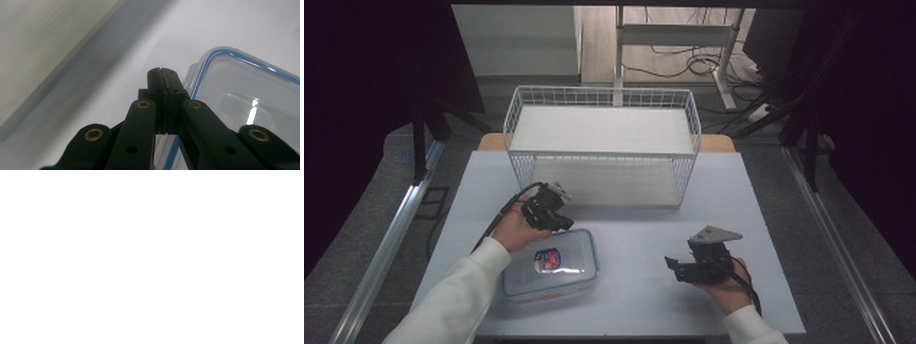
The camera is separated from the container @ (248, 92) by 6.9 in.
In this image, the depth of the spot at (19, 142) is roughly 5.6 in.
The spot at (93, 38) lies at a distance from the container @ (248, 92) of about 7.3 in.
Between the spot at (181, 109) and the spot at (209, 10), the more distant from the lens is the spot at (209, 10).
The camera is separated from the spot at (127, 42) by 6.7 in.
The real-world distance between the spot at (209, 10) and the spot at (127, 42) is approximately 4.3 in.
